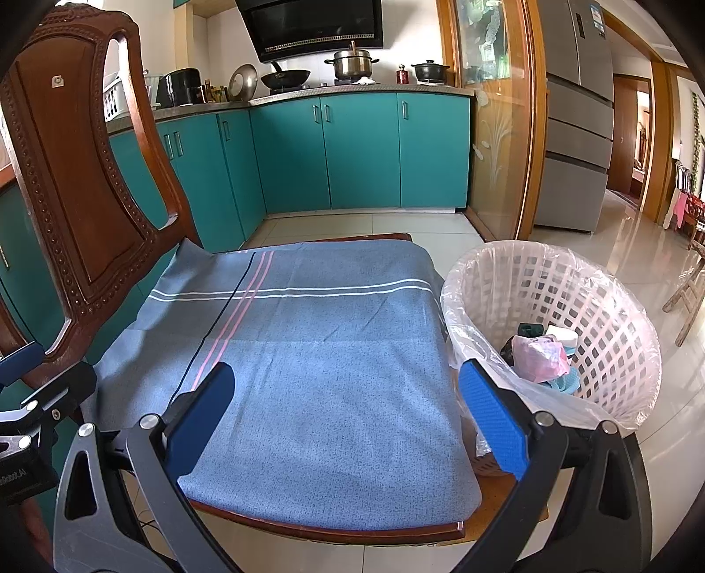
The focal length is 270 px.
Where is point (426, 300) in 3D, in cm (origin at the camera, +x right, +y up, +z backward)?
(8.8, -1.7, -30.1)

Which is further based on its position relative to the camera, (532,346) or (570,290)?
(570,290)

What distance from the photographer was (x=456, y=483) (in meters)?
0.143

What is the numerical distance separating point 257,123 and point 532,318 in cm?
157.8

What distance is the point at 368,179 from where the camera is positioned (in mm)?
1481

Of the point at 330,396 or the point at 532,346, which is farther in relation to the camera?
the point at 532,346

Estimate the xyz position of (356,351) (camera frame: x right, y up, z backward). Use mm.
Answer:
(7, -62, -257)

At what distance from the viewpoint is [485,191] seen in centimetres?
123.9

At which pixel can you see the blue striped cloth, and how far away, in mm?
(317, 353), 260 mm

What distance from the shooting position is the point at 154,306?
0.353 m

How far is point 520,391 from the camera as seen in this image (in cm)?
14.6

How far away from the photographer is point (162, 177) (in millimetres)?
368

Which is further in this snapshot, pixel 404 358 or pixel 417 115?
pixel 417 115

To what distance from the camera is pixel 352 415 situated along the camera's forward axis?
203 millimetres

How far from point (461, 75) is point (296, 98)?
1068mm

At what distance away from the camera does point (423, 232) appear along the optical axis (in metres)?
1.412

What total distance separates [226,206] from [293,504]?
1.264 metres

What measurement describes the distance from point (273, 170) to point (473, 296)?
1.487m
